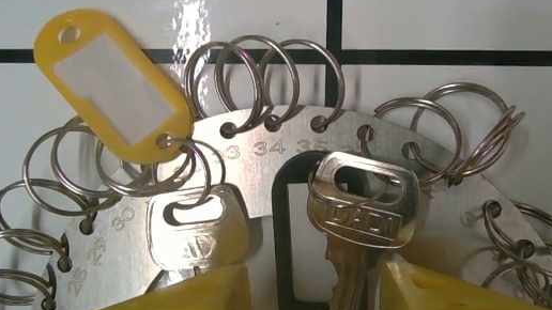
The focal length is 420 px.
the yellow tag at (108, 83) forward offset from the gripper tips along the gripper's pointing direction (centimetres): 3.5
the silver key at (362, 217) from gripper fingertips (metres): 0.019
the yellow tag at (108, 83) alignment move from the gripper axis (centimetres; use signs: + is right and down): [-5.3, -3.5]
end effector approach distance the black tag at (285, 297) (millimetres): 6
